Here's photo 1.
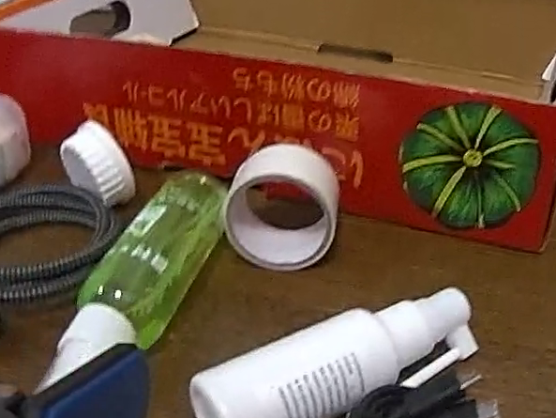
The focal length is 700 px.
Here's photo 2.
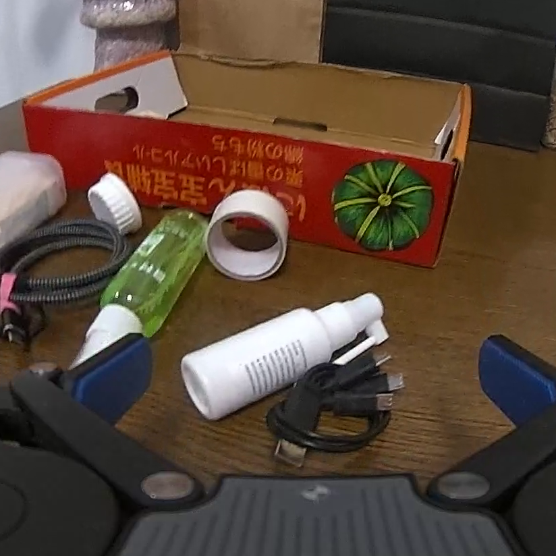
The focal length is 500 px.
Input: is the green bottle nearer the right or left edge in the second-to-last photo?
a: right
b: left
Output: b
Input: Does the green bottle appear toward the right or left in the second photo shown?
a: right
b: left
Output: b
